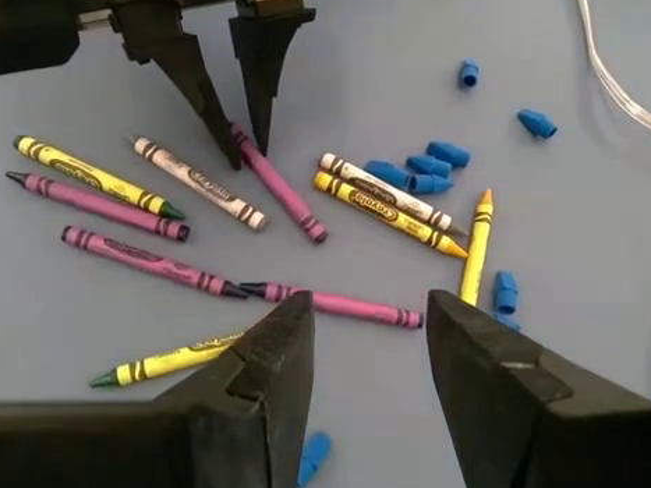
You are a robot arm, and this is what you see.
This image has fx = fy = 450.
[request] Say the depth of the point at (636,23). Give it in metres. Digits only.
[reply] 0.331
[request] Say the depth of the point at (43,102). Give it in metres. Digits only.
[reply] 0.242
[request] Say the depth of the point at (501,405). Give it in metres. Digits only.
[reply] 0.072
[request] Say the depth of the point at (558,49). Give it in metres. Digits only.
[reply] 0.310
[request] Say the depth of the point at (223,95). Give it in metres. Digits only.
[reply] 0.259
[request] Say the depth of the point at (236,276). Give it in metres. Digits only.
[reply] 0.224
